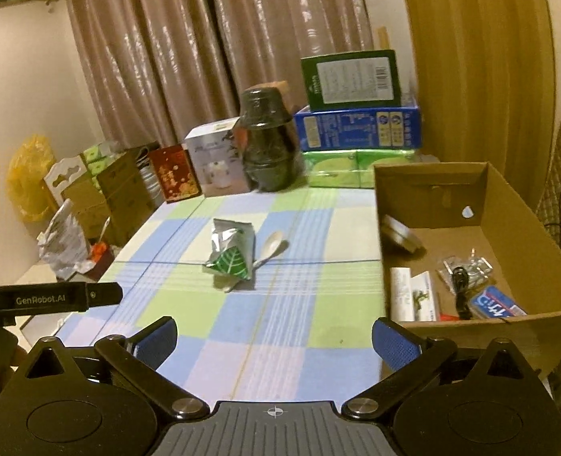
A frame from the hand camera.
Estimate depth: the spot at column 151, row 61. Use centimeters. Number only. 149.6
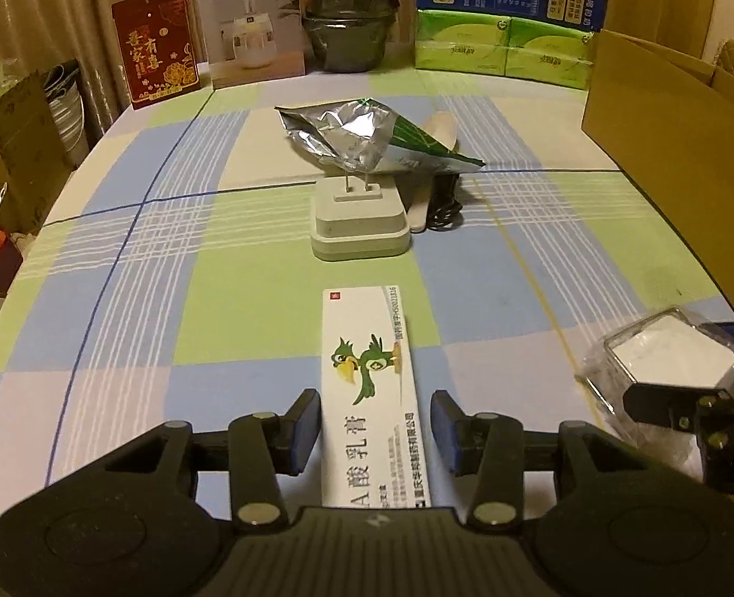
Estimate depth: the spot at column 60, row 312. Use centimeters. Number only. 23.0
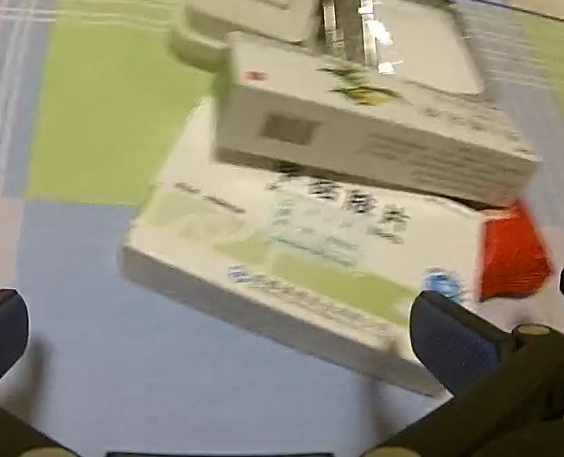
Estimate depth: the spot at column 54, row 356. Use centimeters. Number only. 17.4
